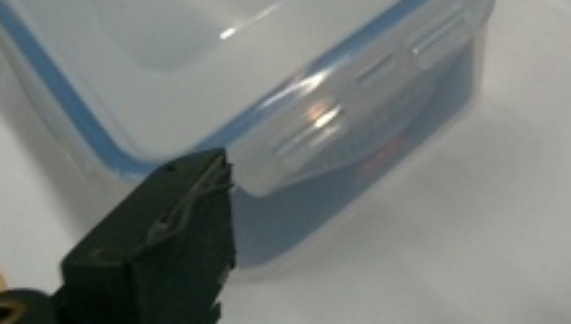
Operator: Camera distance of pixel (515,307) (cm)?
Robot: 15.6 centimetres
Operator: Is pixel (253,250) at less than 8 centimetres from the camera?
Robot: nope
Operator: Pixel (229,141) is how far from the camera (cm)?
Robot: 14.1 centimetres
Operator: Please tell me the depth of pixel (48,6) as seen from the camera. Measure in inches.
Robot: 7.3 inches
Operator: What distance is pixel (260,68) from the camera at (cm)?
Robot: 15.8 centimetres
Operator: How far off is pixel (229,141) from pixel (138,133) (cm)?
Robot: 2.5 centimetres
